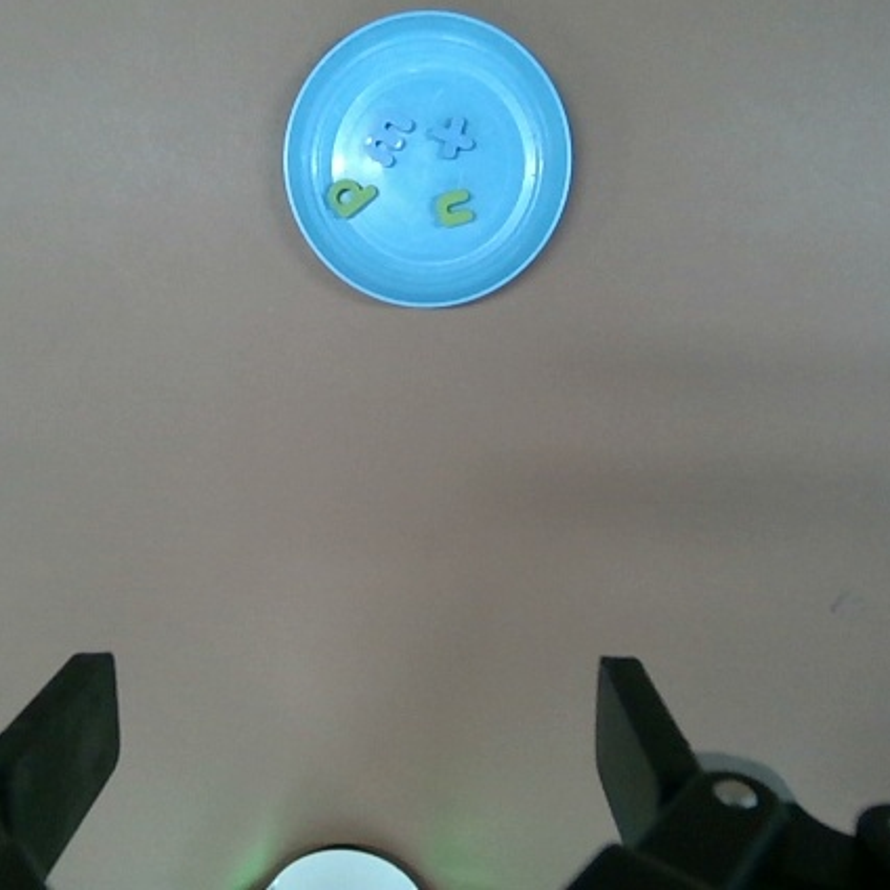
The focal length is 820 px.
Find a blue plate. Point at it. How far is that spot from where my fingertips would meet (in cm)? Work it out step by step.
Where the fingertips would meet: at (356, 702), depth: about 16.4 cm
Blue plate: at (433, 273), depth: about 59.3 cm
Ahead = object depth - fingertip depth = 59.3 - 16.4 = 42.9 cm
Right of the fingertips: about 2.9 cm
Down from the fingertips: about -15.0 cm
Straight-line distance = sqrt(ahead^2 + right^2 + down^2) = sqrt(42.9^2 + 2.9^2 + (-15.0)^2) = 45.5 cm
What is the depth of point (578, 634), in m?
0.653
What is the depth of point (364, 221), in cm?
59.1
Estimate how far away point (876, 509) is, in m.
0.625
